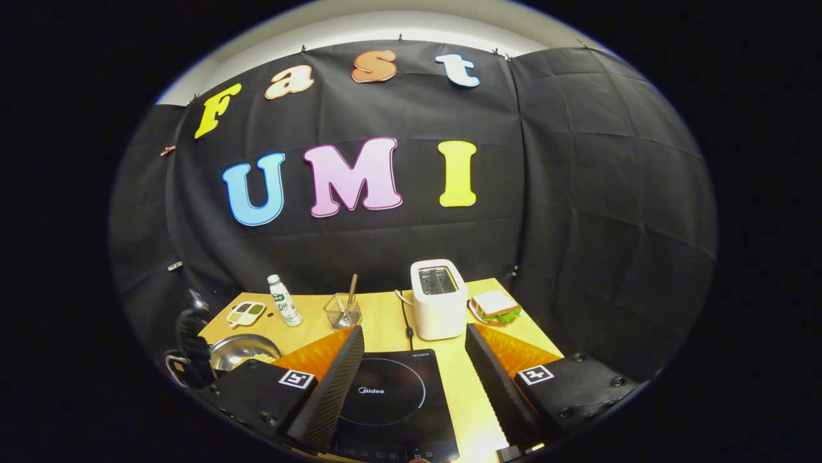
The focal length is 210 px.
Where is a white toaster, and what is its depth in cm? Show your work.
Location: (438, 285)
Edge pixels: (413, 301), (467, 296)
Size in the image = √((467 − 413)² + (301 − 296)²) = 54 px
Real size ≈ 12.1 cm
Distance from the camera = focal length × real size / size in the image = 210 × 12.1 / 54 = 47.1 cm
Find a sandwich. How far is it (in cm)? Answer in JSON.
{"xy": [498, 309], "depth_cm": 49.6}
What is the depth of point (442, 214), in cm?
88.4
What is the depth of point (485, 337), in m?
0.111
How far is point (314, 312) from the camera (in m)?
0.646
